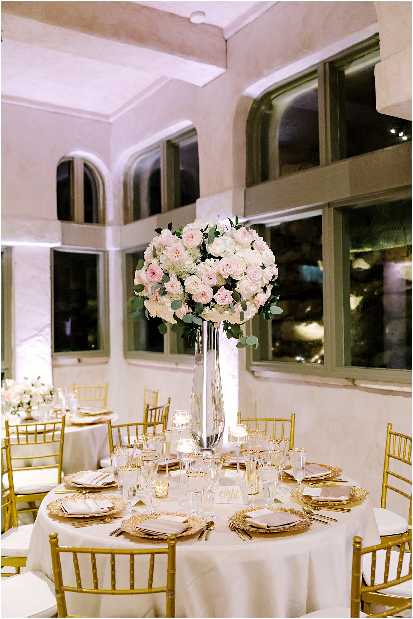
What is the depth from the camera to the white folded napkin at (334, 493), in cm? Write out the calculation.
Edges: (312, 497), (349, 496)
True span parallel to the image plane ≈ 15.4 cm
Apparent span = √((349 − 312)² + (497 − 496)²) = 37 px
Focal length ≈ 540 px
Depth = focal length × true span / apparent span = 540 × 15.4 / 37 = 224.8 cm
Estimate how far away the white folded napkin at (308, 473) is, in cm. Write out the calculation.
Edges: (284, 472), (330, 470)
True span parallel to the image plane ≈ 21.6 cm
Apparent span = √((330 − 284)² + (472 − 470)²) = 46 px
Depth = focal length × true span / apparent span = 540 × 21.6 / 46 = 253.6 cm
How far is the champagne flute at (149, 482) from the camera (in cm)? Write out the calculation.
Edges: (149, 454), (152, 512)
True span parallel to the image plane ≈ 22.3 cm
Apparent span = √((152 − 149)² + (512 − 454)²) = 58 px
Depth = focal length × true span / apparent span = 540 × 22.3 / 58 = 207.6 cm
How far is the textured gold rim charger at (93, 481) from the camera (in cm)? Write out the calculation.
Edges: (63, 482), (114, 479)
True span parallel to the image plane ≈ 23.4 cm
Apparent span = √((114 − 63)² + (482 − 479)²) = 51 px
Depth = focal length × true span / apparent span = 540 × 23.4 / 51 = 247.8 cm
